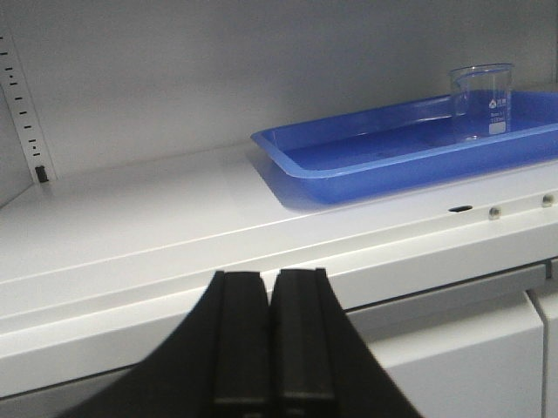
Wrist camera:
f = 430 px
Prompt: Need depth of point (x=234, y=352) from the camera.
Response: 8.1 centimeters

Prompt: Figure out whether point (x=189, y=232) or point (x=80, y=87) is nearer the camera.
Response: point (x=189, y=232)

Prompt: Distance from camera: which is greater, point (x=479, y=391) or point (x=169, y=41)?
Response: point (x=169, y=41)

